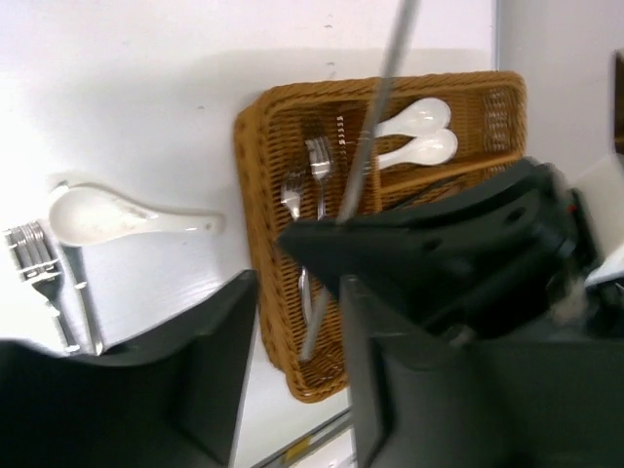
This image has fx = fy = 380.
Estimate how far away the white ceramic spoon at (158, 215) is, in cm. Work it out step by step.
Real size ≈ 13.0 cm
Endpoints: (49, 215), (221, 215)
Apparent size = 221 - 49 = 172 px
Depth = focal length * real size / apparent size = 380 * 13.0 / 172 = 28.7 cm
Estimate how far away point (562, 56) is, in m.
0.527
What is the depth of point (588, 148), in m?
0.531
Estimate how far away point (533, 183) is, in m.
0.154
